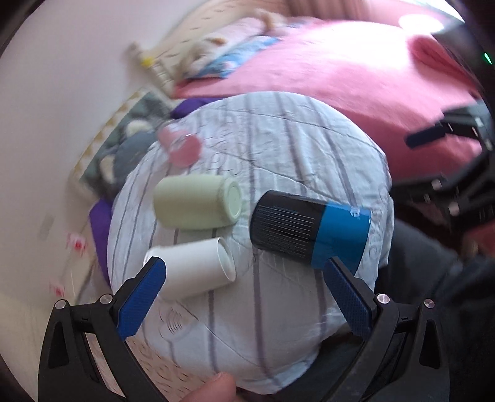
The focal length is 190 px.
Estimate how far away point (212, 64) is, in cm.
92.8
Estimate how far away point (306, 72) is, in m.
0.639
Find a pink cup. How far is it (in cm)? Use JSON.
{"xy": [181, 148], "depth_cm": 32.8}
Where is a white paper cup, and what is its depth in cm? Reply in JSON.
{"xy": [192, 267], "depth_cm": 18.7}
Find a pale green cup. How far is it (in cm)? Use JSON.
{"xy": [198, 206], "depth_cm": 22.3}
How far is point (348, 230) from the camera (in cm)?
13.5
